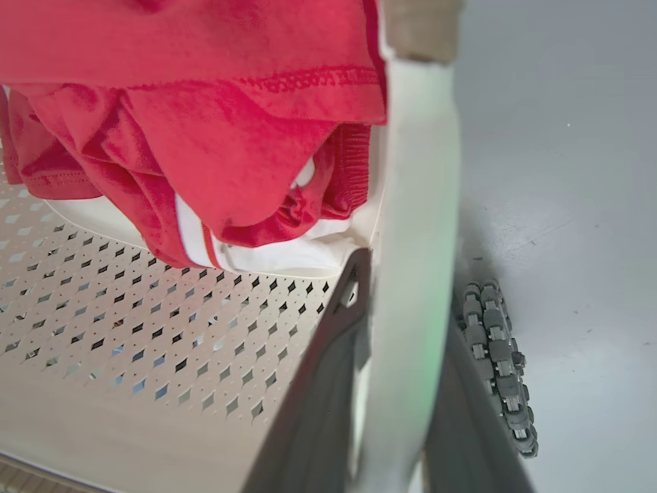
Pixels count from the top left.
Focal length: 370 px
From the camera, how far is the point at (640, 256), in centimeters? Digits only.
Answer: 40.6
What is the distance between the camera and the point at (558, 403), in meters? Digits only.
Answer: 0.562
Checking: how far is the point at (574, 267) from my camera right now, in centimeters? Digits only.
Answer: 43.6
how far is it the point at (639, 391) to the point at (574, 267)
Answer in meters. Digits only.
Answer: 0.263
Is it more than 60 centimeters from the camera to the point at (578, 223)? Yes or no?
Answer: no
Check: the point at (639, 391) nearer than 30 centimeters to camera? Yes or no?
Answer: no
